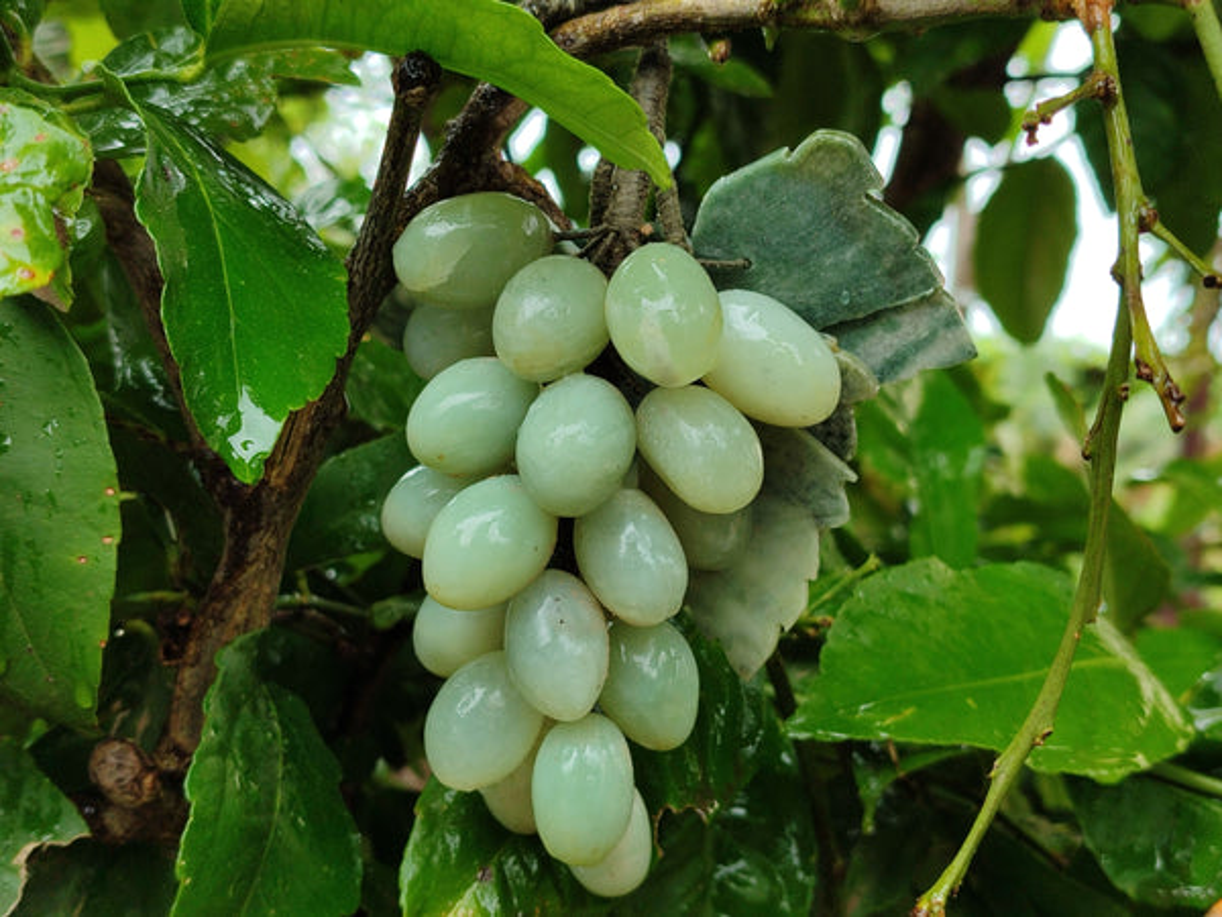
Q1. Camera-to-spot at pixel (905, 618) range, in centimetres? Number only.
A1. 44.7

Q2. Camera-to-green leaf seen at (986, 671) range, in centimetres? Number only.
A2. 44.1

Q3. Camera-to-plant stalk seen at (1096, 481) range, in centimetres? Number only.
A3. 35.7

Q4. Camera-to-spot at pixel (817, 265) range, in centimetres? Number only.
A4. 37.4

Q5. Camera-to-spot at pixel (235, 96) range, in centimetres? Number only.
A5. 40.8

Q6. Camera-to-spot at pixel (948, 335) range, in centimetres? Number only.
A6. 37.0

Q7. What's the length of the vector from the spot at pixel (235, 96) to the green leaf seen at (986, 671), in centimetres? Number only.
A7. 22.9

